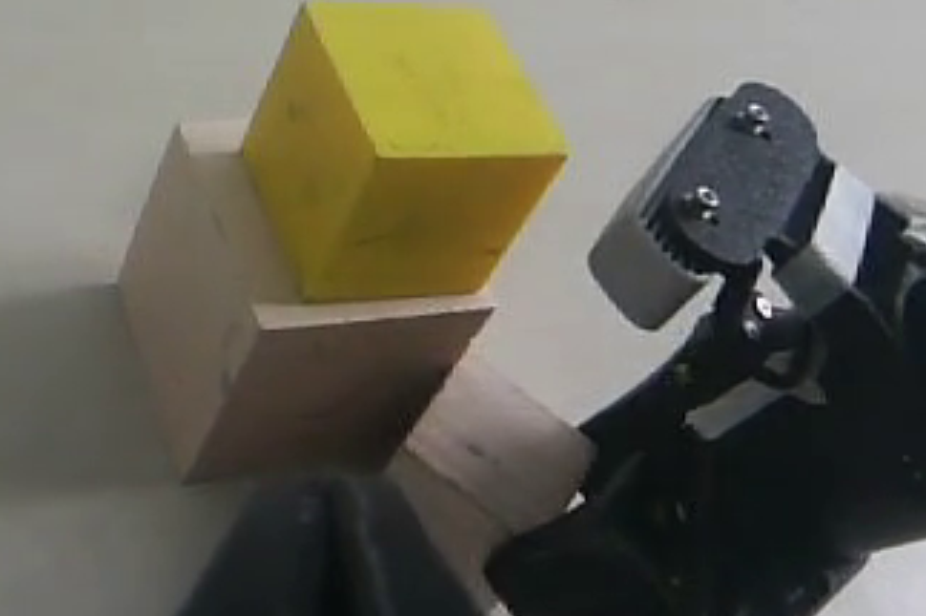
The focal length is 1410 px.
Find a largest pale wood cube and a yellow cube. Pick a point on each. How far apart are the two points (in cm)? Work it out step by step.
Largest pale wood cube: at (268, 385), depth ≈ 40.0 cm
Yellow cube: at (402, 150), depth ≈ 35.2 cm
Offset in the image plane ≈ 7.4 cm
Depth offset = 40.0 - 35.2 = 4.8 cm
Distance = √(offset in the image plane² + depth offset²) = √(7.4² + 4.8²) = 8.8 cm
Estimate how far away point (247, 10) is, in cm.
60.1
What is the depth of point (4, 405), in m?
0.428
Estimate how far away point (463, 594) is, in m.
0.096
